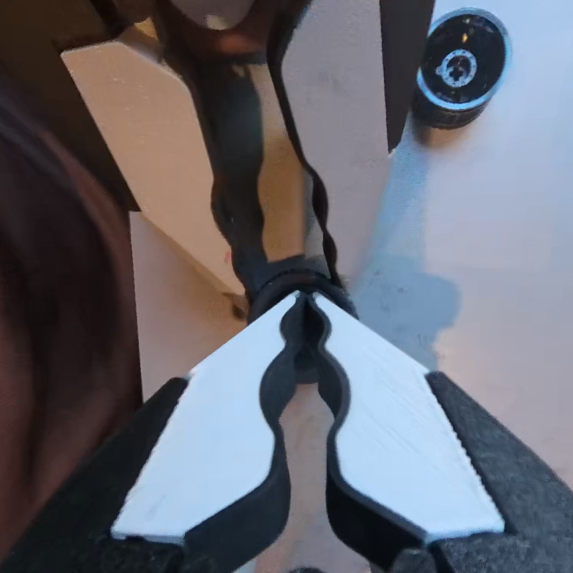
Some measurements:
depth at pixel (377, 83) (meters) = 0.108
closer to viewer pixel (380, 478) vs pixel (480, 148) = pixel (380, 478)
camera depth of pixel (408, 179) (meters) = 0.167
pixel (537, 493) camera distance (meters) = 0.063
measured depth of pixel (553, 64) (meters) = 0.156
depth reading for pixel (189, 47) (meters) = 0.138
